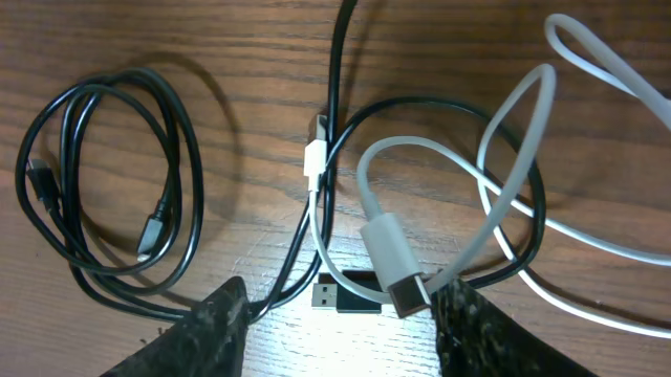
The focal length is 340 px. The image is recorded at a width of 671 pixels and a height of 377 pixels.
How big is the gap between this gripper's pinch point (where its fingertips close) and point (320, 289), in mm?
73

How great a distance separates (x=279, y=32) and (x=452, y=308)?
0.458 ft

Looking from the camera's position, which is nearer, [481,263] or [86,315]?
[481,263]

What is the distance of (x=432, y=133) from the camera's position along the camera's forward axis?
0.500ft

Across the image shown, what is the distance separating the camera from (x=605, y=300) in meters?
0.146

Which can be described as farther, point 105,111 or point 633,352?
point 105,111

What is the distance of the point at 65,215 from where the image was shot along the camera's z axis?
19.3 cm

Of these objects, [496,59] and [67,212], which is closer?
[496,59]

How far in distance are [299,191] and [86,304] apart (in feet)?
0.507

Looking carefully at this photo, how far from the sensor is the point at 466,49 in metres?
0.146

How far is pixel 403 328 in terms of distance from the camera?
166 mm

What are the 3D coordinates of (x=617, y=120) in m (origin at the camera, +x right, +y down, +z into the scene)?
(0.116, -0.027, 0.137)

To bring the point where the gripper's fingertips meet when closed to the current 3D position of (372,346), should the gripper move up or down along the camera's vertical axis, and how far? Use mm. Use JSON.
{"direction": "down", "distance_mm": 45}

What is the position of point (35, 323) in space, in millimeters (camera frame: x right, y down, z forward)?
(-189, 87, 215)

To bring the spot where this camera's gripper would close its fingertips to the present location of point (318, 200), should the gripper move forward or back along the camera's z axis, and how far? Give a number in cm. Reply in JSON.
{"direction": "forward", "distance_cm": 6.6}

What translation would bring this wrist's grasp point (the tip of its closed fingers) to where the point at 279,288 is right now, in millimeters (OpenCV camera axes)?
(-26, 16, 75)

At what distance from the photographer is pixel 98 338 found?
206mm

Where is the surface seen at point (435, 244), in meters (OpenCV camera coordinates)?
(0.048, 0.027, 0.158)

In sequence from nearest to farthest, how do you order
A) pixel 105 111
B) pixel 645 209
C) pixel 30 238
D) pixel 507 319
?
pixel 507 319
pixel 645 209
pixel 105 111
pixel 30 238

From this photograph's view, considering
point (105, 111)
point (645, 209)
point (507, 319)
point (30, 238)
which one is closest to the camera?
point (507, 319)

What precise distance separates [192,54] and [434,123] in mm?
124

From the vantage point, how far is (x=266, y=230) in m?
0.174

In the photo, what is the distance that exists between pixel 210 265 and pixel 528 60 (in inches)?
7.15

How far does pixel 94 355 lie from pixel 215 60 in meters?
0.194

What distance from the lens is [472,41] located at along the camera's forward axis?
0.145 metres

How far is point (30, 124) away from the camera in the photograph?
19.7 centimetres

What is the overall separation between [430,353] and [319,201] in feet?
0.301
